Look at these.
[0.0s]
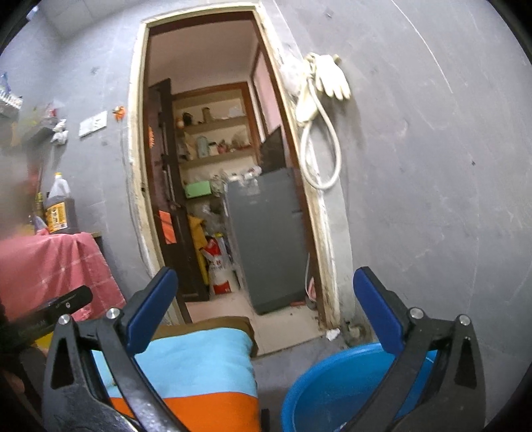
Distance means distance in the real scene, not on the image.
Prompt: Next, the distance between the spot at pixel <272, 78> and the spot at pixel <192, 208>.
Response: The estimated distance from the spot at pixel <192, 208> to the spot at pixel <272, 78> is 1.32 m.

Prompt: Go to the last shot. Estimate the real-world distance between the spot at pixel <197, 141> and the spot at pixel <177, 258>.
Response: In the real scene, the spot at pixel <197, 141> and the spot at pixel <177, 258> are separated by 1.22 m, point to point.

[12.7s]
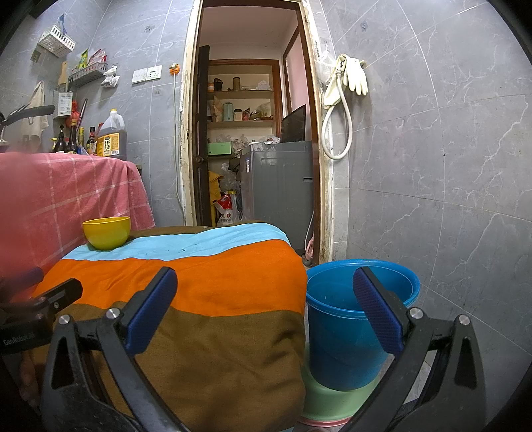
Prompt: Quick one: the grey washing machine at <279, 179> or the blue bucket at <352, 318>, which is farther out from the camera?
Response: Given the blue bucket at <352, 318> and the grey washing machine at <279, 179>, the farther one from the lens is the grey washing machine.

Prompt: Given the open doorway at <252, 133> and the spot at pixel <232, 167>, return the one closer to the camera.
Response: Comparing the open doorway at <252, 133> and the spot at pixel <232, 167>, the smaller distance from the camera belongs to the spot at pixel <232, 167>.

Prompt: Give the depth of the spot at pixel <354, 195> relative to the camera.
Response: From the lens, the spot at pixel <354, 195> is about 0.97 m away.

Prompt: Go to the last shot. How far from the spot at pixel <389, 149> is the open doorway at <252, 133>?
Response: The open doorway at <252, 133> and the spot at pixel <389, 149> sit about 1.76 m from each other.

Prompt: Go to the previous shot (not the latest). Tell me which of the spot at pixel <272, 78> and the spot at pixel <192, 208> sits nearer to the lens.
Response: Between the spot at pixel <272, 78> and the spot at pixel <192, 208>, the one closer to the camera is the spot at pixel <272, 78>.

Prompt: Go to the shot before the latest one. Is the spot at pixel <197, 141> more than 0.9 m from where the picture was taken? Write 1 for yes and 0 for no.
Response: 1

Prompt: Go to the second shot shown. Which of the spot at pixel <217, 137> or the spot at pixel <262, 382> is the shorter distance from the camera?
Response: In the comparison between the spot at pixel <217, 137> and the spot at pixel <262, 382>, the closer to the camera is the spot at pixel <262, 382>.

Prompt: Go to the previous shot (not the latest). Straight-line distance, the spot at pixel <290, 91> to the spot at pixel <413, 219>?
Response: distance from the spot at pixel <290, 91> to the spot at pixel <413, 219> is roughly 0.68 m

